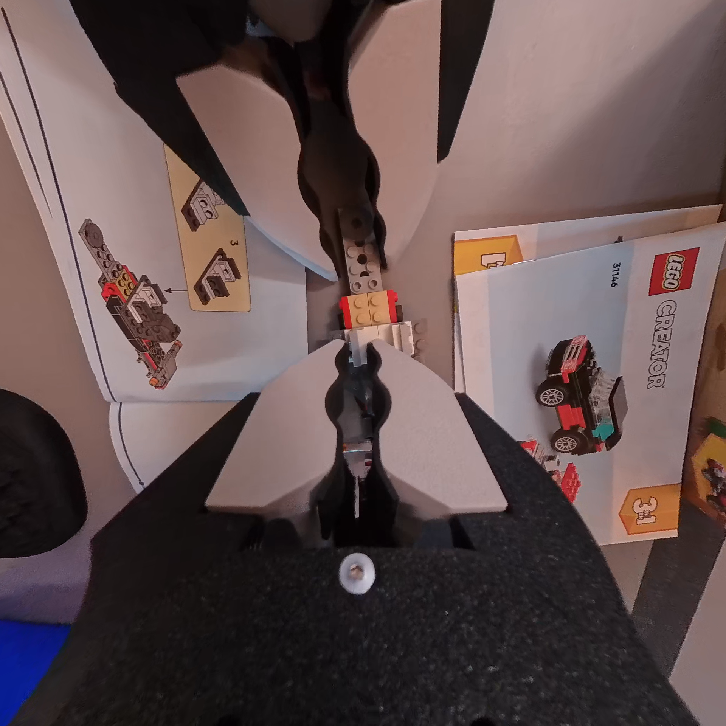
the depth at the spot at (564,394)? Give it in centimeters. 18
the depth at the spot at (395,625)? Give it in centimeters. 4
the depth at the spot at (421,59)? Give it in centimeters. 8
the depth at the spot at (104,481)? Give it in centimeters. 21
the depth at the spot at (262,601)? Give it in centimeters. 5
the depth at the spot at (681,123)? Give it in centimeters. 14
